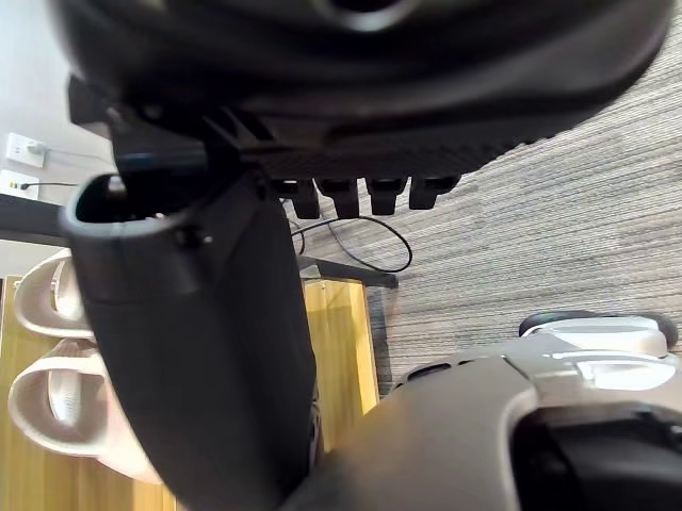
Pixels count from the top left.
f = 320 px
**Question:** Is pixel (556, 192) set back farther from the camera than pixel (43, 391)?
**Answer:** yes

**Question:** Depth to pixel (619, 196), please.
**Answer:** 46.8 cm or so.

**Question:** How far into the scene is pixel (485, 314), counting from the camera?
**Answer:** Its depth is about 55.1 cm.

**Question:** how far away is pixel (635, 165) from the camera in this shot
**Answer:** About 46.2 cm from the camera.

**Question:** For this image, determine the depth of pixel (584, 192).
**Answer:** That's 49.2 cm.

